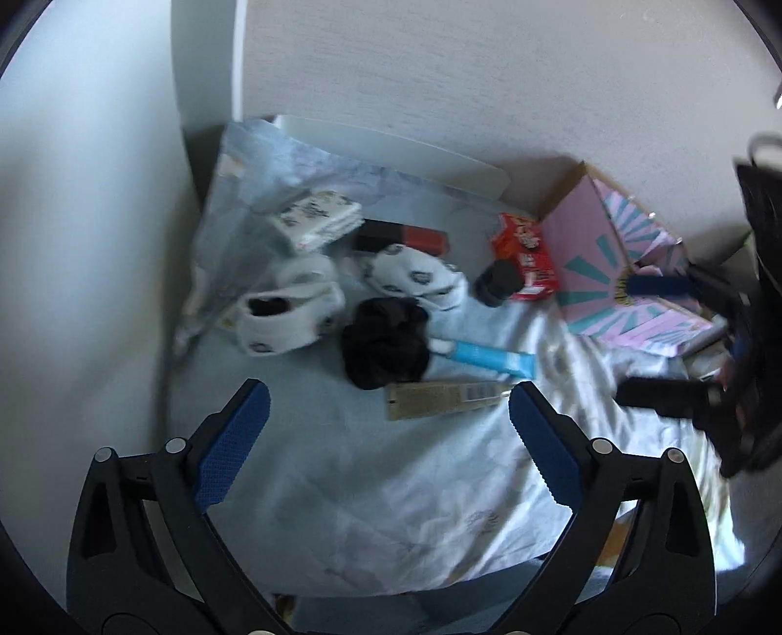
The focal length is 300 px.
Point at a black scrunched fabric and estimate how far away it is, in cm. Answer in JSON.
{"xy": [386, 342], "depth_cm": 19.2}
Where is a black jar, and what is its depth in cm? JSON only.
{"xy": [499, 284], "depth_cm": 23.8}
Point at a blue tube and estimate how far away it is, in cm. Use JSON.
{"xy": [489, 359], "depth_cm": 22.0}
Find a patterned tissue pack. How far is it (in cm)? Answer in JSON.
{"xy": [318, 220], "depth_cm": 20.4}
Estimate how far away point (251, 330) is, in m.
0.153
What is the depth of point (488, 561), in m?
0.151
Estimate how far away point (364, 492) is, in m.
0.158
